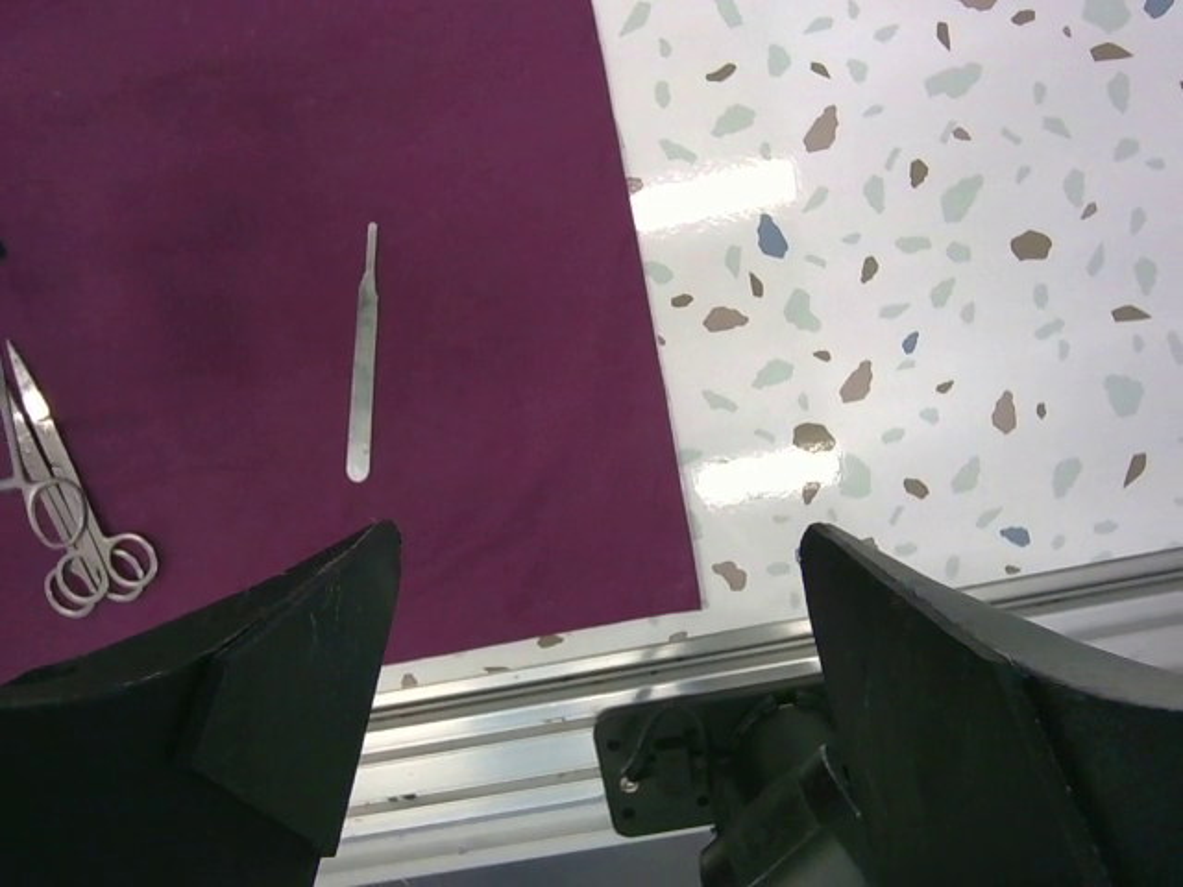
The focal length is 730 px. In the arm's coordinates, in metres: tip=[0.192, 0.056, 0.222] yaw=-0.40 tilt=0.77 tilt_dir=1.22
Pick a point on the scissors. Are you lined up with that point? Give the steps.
Scissors: at (100, 564)
Where the gripper would land if lowered vertically: (622, 444)
Offset right in the image ~ -0.271 m
Offset up in the image ~ -0.063 m
Image right, in the arm's axes = (cos(yaw), sin(yaw)) = (cos(-0.40), sin(-0.40)) = (0.921, -0.389)
Image up, in the arm's axes = (-sin(yaw), cos(yaw)) = (0.389, 0.921)
Move = offset right * image right + offset up * image up = -0.271 * (0.921, -0.389) + (-0.063) * (0.389, 0.921) = (-0.274, 0.047) m
Goal = tip + move = (0.192, 0.056) + (-0.274, 0.047) = (-0.082, 0.103) m
Distance to move = sqrt((-0.274)**2 + 0.047**2) = 0.278 m
Lined up (within 0.02 m)? 0.278 >= 0.02, so no
